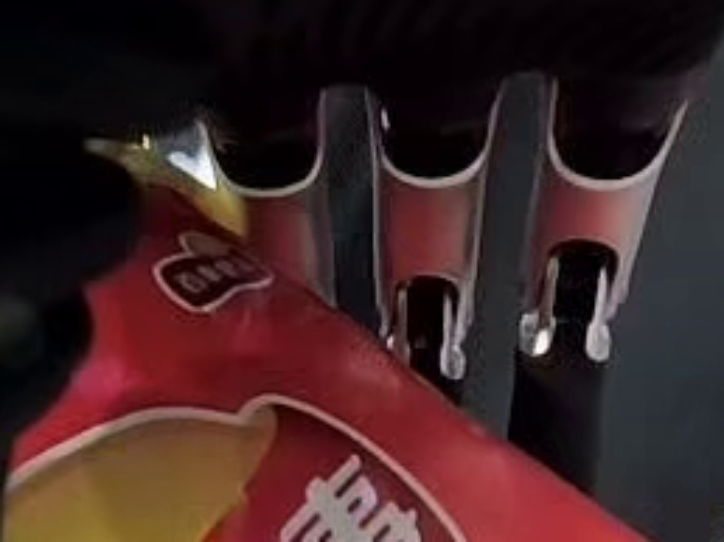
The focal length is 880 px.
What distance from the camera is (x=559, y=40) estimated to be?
0.321 feet

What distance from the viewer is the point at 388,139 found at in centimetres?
13.0

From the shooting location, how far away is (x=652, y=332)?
0.586m

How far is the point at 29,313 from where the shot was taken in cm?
6.1

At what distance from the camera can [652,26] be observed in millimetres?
96

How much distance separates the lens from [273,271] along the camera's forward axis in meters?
0.117

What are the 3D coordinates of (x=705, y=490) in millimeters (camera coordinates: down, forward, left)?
(145, 571, -229)

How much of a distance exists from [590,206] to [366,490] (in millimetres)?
64

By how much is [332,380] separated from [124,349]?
24mm

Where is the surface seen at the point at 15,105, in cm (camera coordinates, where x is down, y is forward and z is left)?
(-1.0, 5.7, 2.1)

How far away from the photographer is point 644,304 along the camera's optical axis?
58.9 centimetres

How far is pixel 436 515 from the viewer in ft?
0.305

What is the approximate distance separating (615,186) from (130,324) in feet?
0.238

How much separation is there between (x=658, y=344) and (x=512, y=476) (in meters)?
0.519

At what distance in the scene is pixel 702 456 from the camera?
1.881 ft

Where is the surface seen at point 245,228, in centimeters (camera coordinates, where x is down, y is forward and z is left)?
(-0.6, 13.8, 1.8)
